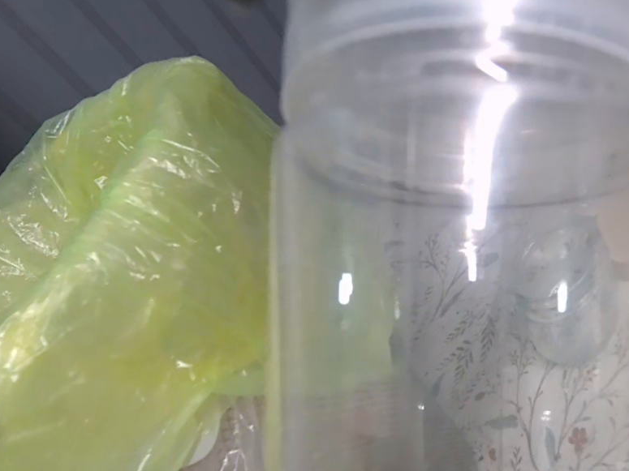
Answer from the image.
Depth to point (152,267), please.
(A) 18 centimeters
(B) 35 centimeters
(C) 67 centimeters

A

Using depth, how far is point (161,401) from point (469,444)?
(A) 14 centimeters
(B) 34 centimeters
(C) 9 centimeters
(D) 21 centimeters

A

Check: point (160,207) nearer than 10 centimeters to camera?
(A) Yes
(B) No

B

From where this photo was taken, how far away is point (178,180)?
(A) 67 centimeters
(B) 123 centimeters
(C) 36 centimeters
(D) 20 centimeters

D

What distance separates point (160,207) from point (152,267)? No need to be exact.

2 centimeters

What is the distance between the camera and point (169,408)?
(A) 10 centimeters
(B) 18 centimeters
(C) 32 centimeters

B

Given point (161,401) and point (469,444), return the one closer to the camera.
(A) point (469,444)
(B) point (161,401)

A

